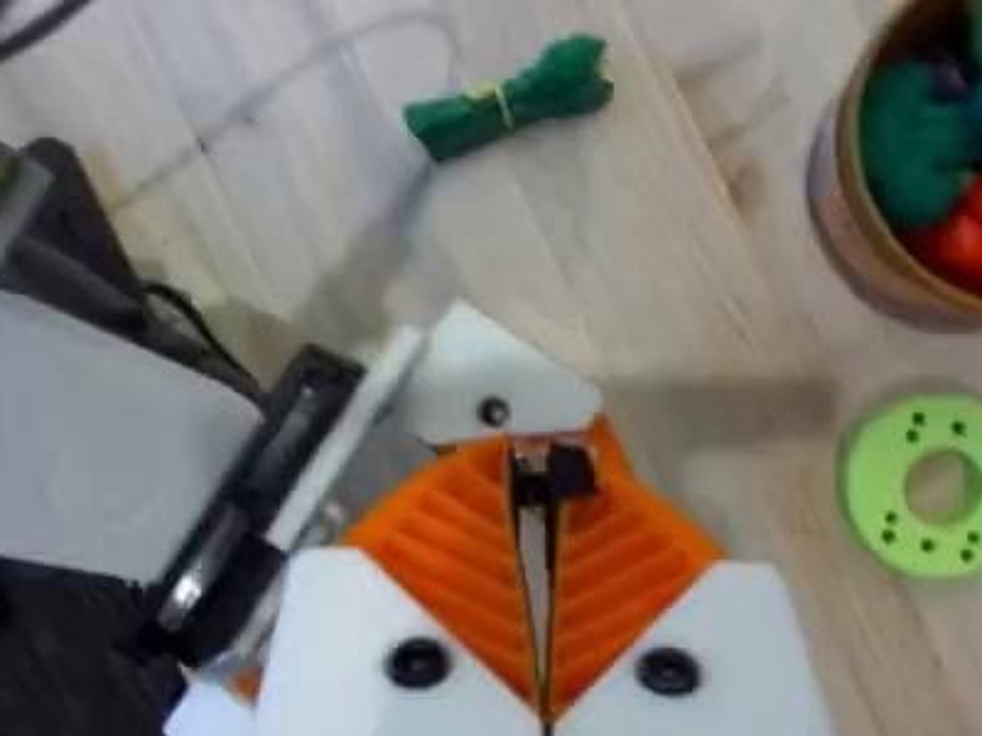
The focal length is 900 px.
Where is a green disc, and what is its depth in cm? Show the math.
Position in the image: (921, 428)
Edge pixels: (937, 396), (937, 577)
Span in the image = 577 - 396 = 181 px
True span ≈ 8.7 cm
Distance from the camera = focal length × true span / span in the image = 900 × 8.7 / 181 = 43.3 cm
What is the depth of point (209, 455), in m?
0.240
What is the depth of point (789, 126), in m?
0.438
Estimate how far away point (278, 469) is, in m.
0.246
